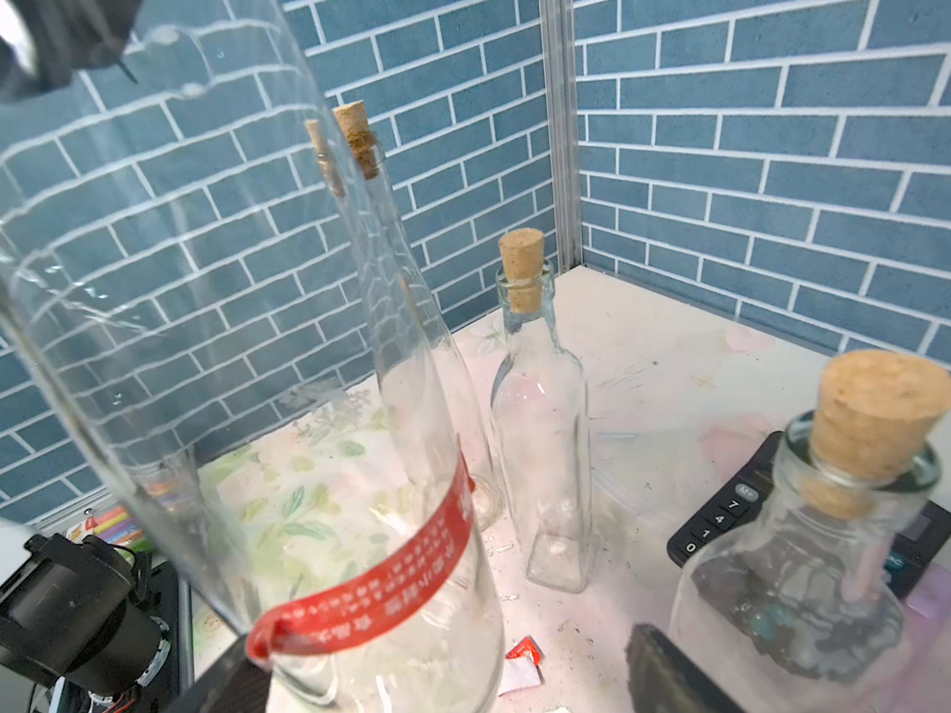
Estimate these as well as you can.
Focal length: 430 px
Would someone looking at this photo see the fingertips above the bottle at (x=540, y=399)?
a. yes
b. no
b. no

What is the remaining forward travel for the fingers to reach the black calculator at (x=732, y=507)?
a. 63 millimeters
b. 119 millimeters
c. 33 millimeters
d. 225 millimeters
d. 225 millimeters

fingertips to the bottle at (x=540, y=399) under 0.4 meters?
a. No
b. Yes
b. Yes

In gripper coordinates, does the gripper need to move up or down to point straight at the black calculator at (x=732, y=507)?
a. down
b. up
a. down

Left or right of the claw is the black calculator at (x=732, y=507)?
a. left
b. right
b. right

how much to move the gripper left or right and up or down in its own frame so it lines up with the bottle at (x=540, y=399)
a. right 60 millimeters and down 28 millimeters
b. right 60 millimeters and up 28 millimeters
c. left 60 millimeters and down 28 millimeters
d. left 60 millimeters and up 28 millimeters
a. right 60 millimeters and down 28 millimeters

